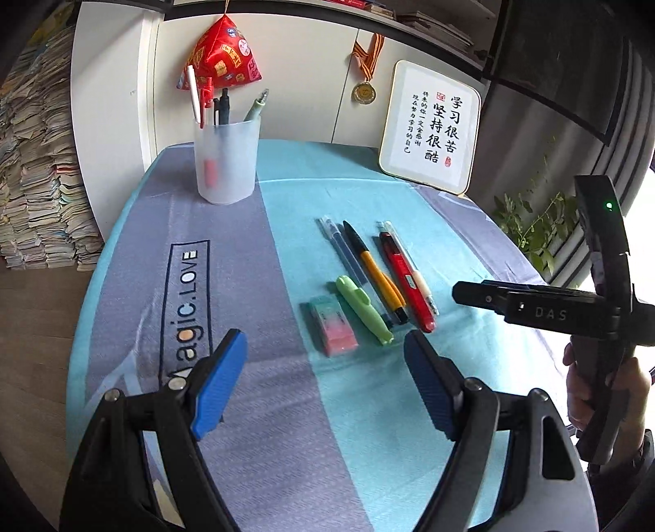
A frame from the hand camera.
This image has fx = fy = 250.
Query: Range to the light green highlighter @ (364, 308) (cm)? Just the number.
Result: 18.6
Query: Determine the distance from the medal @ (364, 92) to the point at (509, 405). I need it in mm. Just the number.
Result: 742
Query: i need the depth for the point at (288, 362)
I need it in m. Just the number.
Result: 0.154
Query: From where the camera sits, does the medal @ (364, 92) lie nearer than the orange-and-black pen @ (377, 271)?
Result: no
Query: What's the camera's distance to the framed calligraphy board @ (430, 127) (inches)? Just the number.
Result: 15.1
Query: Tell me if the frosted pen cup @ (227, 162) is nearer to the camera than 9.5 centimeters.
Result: no
